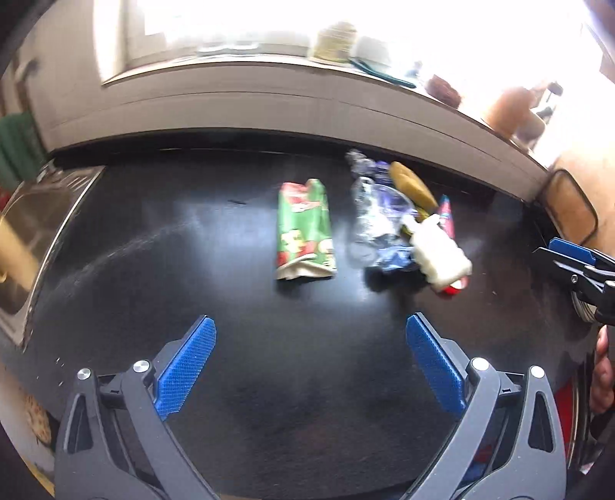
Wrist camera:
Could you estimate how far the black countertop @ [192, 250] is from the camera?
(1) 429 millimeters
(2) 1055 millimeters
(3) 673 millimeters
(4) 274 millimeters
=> 4
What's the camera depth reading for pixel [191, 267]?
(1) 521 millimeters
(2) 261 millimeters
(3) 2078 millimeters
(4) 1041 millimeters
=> 2
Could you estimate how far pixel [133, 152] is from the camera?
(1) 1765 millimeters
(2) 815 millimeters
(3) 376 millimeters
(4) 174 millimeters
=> 3
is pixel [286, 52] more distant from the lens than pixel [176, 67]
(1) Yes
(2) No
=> 1
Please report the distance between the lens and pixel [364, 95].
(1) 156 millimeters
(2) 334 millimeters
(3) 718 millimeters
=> 2
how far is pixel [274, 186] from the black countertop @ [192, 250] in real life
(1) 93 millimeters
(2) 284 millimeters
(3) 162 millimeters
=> 3
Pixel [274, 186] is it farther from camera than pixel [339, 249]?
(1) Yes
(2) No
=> 1
